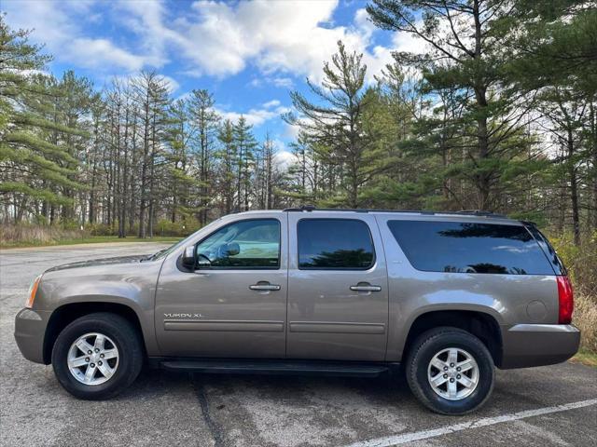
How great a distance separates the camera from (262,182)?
58.3m

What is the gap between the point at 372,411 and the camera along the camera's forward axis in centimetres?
349

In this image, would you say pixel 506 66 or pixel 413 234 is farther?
pixel 506 66

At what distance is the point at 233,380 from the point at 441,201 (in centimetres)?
1581

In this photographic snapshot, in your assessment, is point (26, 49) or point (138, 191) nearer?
point (26, 49)

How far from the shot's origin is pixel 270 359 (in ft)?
11.9

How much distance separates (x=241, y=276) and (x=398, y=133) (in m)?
25.4

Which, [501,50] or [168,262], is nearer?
[168,262]

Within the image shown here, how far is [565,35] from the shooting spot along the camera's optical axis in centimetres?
676

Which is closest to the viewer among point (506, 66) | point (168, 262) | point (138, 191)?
point (168, 262)

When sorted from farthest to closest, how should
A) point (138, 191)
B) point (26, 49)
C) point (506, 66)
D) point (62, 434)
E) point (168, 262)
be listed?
point (138, 191) > point (26, 49) > point (506, 66) > point (168, 262) > point (62, 434)

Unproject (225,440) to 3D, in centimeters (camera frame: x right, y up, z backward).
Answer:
(-56, -165, -295)

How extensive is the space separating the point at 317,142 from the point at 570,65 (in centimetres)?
1985

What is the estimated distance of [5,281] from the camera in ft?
33.5

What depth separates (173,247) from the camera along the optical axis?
3.95m

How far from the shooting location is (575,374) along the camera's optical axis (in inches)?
181

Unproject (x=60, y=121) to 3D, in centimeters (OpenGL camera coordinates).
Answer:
(-2341, 1003, -3806)

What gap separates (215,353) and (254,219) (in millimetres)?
1323

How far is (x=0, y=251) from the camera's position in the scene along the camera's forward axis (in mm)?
19203

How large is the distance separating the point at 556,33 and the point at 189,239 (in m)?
7.41

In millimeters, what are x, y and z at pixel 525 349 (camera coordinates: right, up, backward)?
(2040, -1135, -3480)

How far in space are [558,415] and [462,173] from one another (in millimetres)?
12134

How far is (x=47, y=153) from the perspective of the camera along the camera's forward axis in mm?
26641
